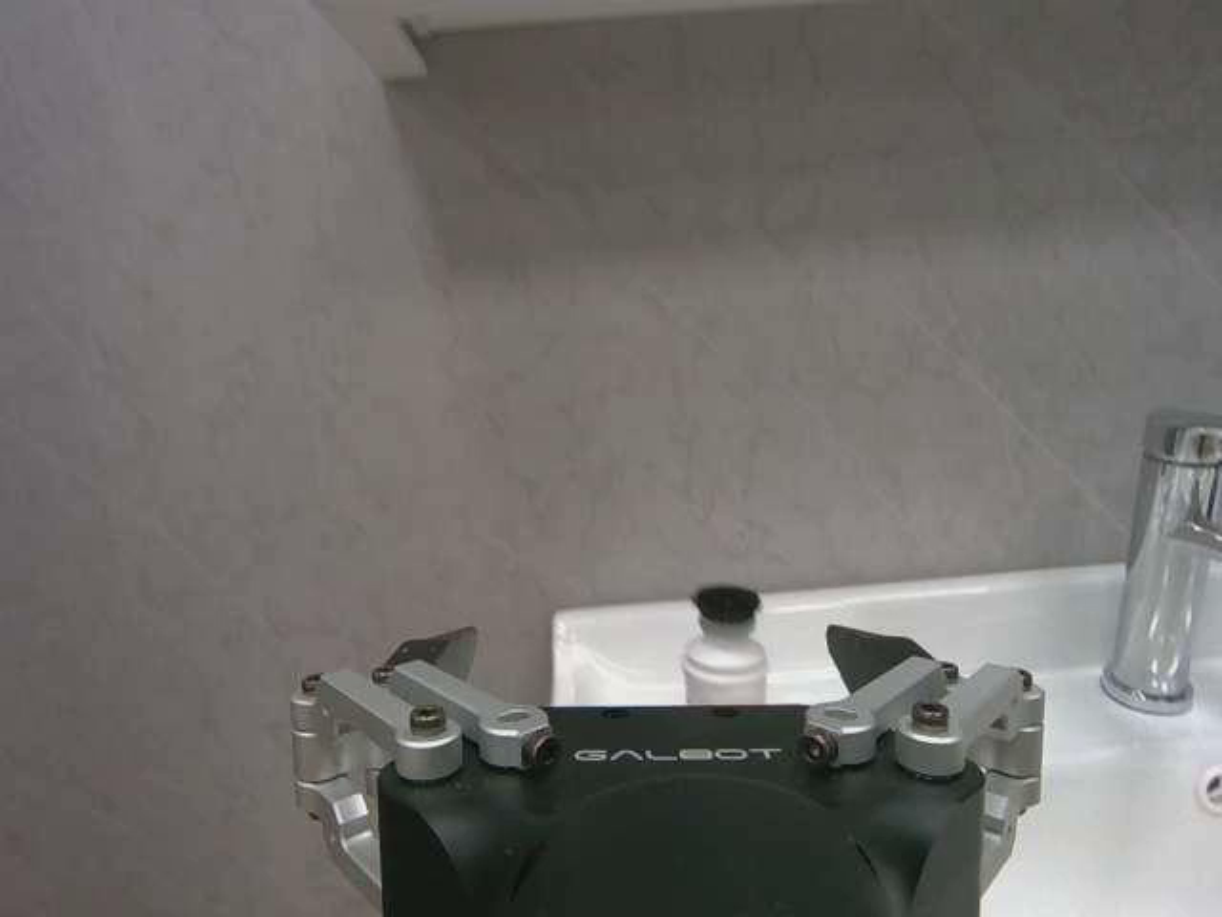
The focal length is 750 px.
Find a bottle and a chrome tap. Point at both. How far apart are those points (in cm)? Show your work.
Bottle: pixel (726, 650), depth ≈ 34.1 cm
Chrome tap: pixel (1171, 564), depth ≈ 46.0 cm
Difference in the image plane ≈ 29.5 cm
Depth difference = 46.0 - 34.1 = 11.9 cm
Straight-line distance = √(difference in the image plane² + depth difference²) = √(29.5² + 11.9²) = 31.8 cm
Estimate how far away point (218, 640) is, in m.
0.551
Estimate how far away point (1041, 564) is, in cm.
55.0
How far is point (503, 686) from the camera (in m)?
0.564
